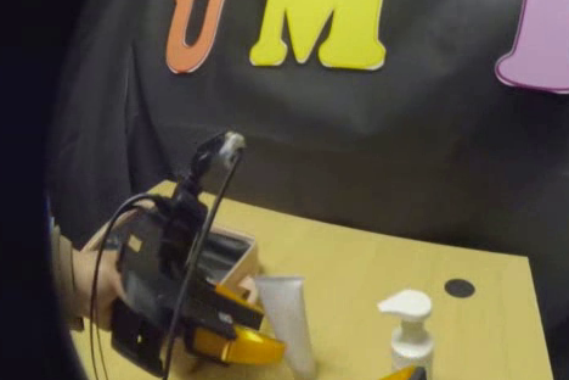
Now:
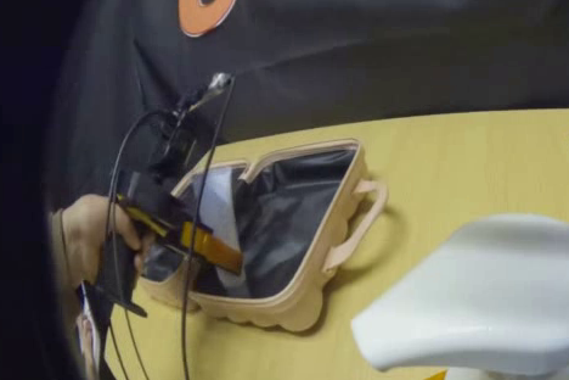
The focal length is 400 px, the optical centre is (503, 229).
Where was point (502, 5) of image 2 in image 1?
[412, 137]
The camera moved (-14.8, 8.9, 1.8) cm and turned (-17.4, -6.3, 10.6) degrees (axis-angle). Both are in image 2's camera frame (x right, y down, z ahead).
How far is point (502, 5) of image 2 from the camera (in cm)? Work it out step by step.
Same point in image 1: (412, 137)
Lens distortion: too large to triangulate
Depth ≈ 63.0 cm
